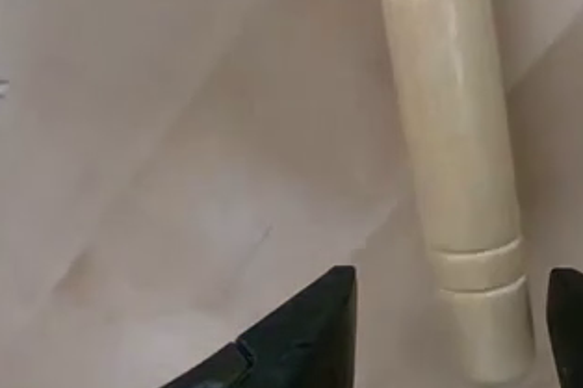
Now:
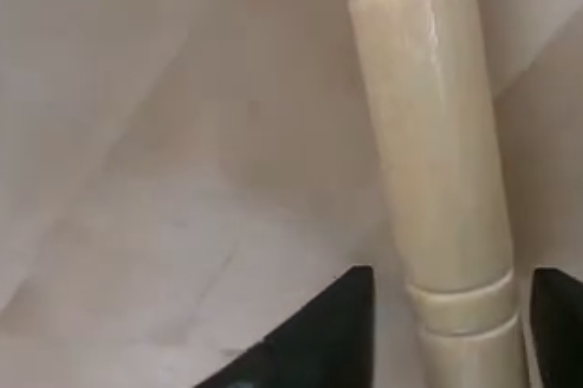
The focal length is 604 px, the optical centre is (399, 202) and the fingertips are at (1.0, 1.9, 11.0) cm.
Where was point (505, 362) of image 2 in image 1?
[513, 318]
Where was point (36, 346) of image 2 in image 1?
[92, 315]
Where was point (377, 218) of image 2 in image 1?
[395, 199]
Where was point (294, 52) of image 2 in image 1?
[327, 47]
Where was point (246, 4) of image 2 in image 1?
[288, 5]
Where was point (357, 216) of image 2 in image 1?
[376, 198]
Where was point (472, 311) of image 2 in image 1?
[484, 270]
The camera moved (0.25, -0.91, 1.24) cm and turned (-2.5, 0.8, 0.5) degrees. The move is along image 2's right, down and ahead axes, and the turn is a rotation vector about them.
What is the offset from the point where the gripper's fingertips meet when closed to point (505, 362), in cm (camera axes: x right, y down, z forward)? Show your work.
Match in image 1: (513, 318)
Lens distortion: small
Without the rotation = (513, 318) rotated by (2.5, -0.8, -0.5) degrees = (504, 290)
Shift in y = 290 - 362 = -72 px
Pixels from centre = 290 - 202 = 88 px
Depth = (focal length * move down - pixels from centre * move ahead) / shift = (604 * (-0.91) - 88 * 1.24) / (-72) = (-549.64 - 109.12) / (-72) = -658.76 / (-72) = 9.1 cm
Right of the camera = (x - centre x) * depth / focal length = (505 - 399) * 9.1 / 604 = 1.6 cm
Down from the camera = (y - centre y) * depth / focal length = (362 - 202) * 9.1 / 604 = 2.4 cm
Offset = (right, down, depth) - fingertips = (1.6, 2.4, 9.1) - (1.0, 1.9, 11.0) = (0.6, 0.5, -1.9) cm
Between the fingers? yes
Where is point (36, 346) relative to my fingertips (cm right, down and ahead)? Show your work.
Match in image 1: (92, 315)
Lens distortion: small
Without the rotation = (92, 315) rotated by (2.5, -0.8, -0.5) degrees = (84, 291)
Shift in y = 291 - 346 = -55 px
Pixels from centre = 291 - 202 = 89 px
Depth = (focal length * move down - pixels from centre * move ahead) / shift = (604 * (-0.91) - 89 * 1.24) / (-55) = (-549.64 - 110.36) / (-55) = -660 / (-55) = 12.0 cm
Right of the camera = (x - centre x) * depth / focal length = (36 - 399) * 12.0 / 604 = -7.2 cm
Down from the camera = (y - centre y) * depth / focal length = (346 - 202) * 12.0 / 604 = 2.9 cm
Offset = (right, down, depth) - fingertips = (-7.2, 2.9, 12.0) - (1.0, 1.9, 11.0) = (-8.2, 1.0, 1.0) cm
Between the fingers? no
